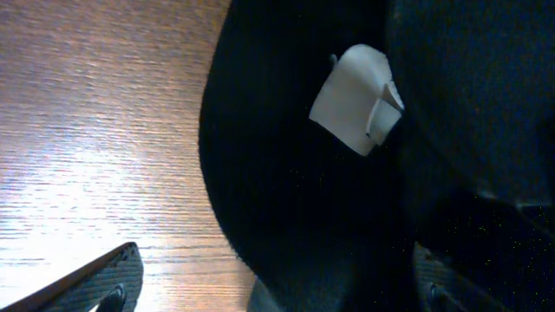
what is distance of the surface at <56, 213> to the camera
Reply in plain English.
The surface at <56, 213> has a depth from the camera of 13.4 cm.
what is distance of the surface at <80, 97> to the camera
Reply in plain English.
The surface at <80, 97> has a depth from the camera of 11.0 cm.
what is distance of the surface at <75, 226> to the camera
Reply in plain English.
The surface at <75, 226> has a depth from the camera of 13.8 cm.
what is distance of the surface at <162, 283> to the camera
Reply in plain English.
The surface at <162, 283> has a depth from the camera of 16.2 cm.
what is distance of the surface at <200, 229> to the camera
Reply in plain English.
The surface at <200, 229> has a depth from the camera of 14.6 cm.
what is distance of the surface at <267, 49> to the camera
Reply in plain English.
The surface at <267, 49> has a depth from the camera of 9.7 cm.
I want to know how far the surface at <126, 157> is from the camera. Reply in plain English.
The surface at <126, 157> has a depth from the camera of 12.3 cm.
